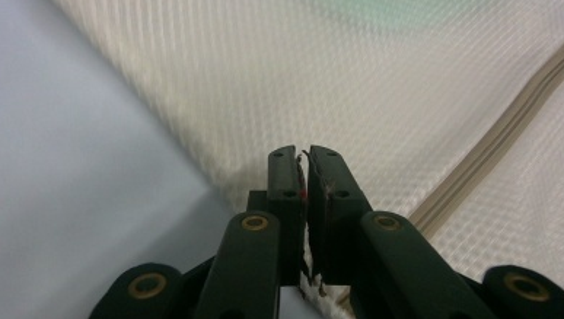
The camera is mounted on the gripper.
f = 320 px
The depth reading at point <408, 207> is 12 cm.
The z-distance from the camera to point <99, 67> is 13 cm.
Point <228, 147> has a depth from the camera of 13 cm.
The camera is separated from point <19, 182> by 11 cm.
